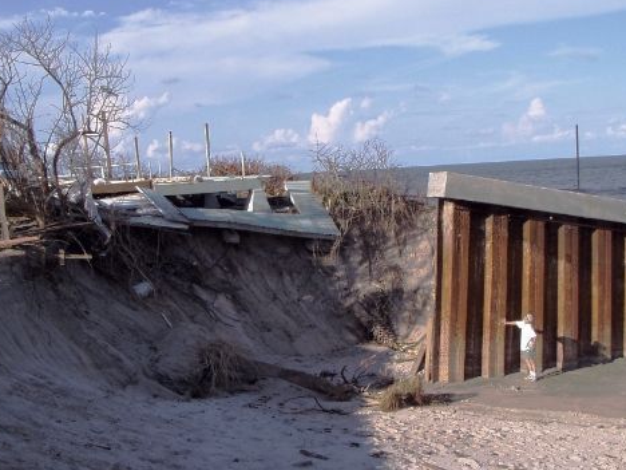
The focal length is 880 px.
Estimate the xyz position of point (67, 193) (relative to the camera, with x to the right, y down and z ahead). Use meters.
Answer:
(-4.00, -0.68, 14.35)

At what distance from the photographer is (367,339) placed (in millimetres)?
17319

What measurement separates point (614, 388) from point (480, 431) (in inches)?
133

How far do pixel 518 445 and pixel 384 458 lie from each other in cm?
179

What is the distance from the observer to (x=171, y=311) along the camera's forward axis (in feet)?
49.6

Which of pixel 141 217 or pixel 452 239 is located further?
pixel 141 217

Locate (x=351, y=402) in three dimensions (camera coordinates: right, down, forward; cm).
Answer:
(52, 226, 1189)

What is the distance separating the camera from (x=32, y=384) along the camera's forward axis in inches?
356

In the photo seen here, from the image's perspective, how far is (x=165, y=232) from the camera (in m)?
16.5

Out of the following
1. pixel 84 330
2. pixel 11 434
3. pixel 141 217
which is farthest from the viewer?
pixel 141 217

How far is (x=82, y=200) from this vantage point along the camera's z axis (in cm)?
1459

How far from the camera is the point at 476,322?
12.9 m

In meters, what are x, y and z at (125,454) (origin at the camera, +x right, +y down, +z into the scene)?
(-1.57, 1.83, 7.35)

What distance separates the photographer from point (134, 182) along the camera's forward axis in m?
17.6

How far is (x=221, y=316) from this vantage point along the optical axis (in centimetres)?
1592

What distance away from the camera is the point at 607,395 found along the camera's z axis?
39.4ft

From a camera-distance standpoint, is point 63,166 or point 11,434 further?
point 63,166

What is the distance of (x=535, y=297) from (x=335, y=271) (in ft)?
19.0

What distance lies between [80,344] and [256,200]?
7.21 m

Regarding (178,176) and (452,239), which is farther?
(178,176)

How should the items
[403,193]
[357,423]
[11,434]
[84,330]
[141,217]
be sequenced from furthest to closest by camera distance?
[403,193] > [141,217] > [84,330] > [357,423] > [11,434]

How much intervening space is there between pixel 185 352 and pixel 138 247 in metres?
3.61

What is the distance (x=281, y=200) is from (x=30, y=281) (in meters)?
8.64
